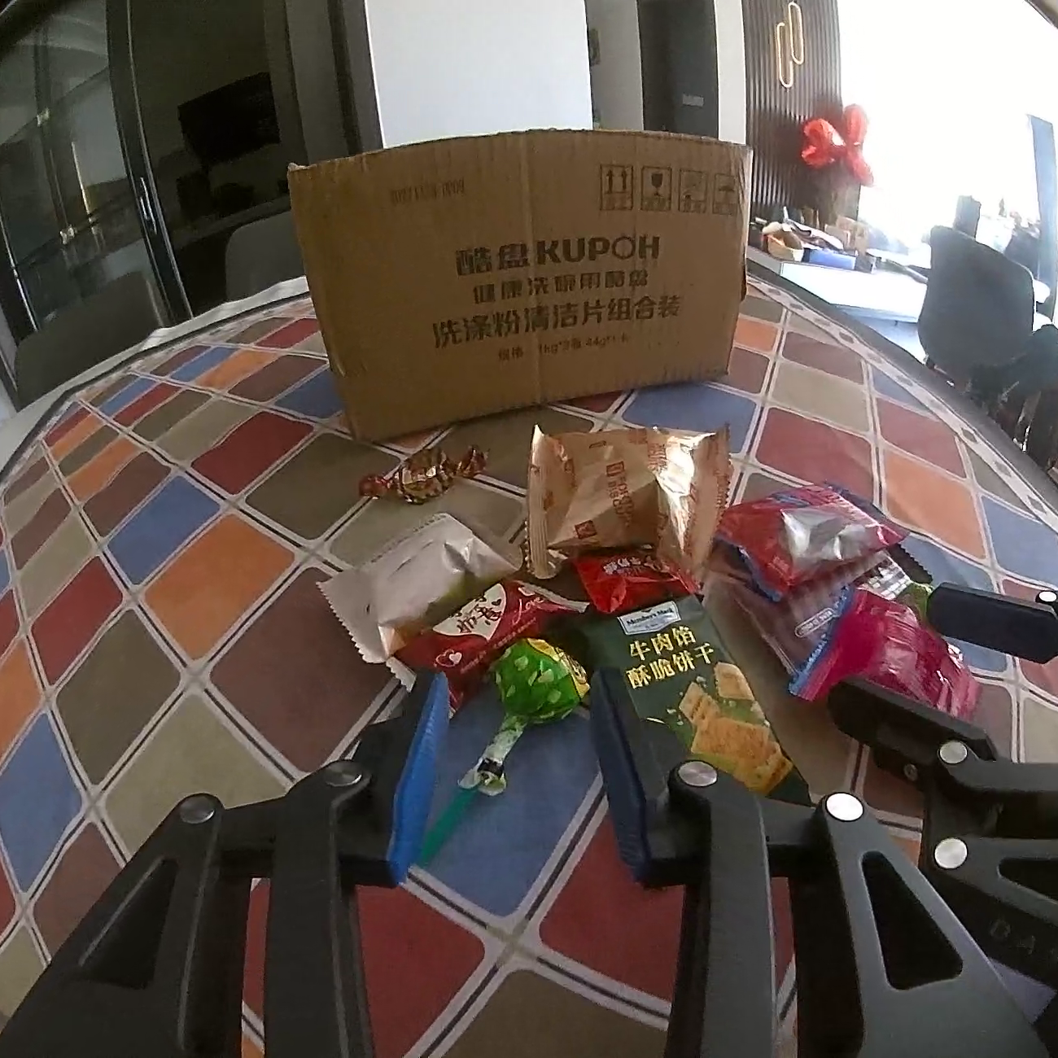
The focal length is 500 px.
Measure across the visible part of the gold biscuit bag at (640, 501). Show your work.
Actual span ≈ 7.6 cm
Opposite edges: (527, 503), (726, 501)
Span in the image = √((726 − 527)² + (503 − 501)²) = 199 px
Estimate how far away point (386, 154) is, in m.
0.152
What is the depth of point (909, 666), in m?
0.117
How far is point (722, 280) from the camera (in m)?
0.231
